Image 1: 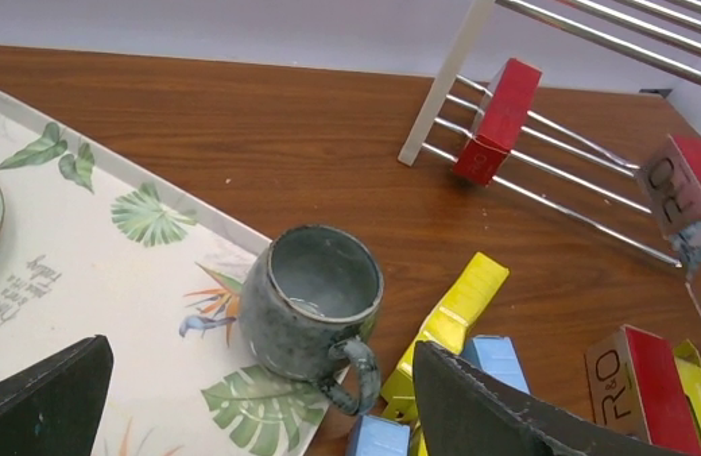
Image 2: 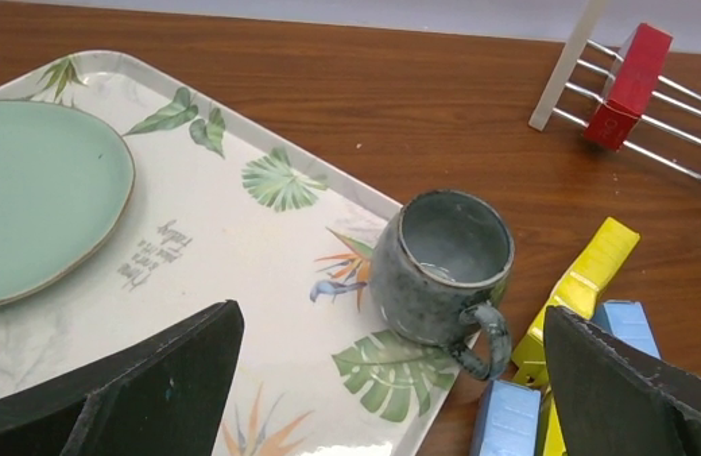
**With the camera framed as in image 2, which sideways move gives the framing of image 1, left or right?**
right

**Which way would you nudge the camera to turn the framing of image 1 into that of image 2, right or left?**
left

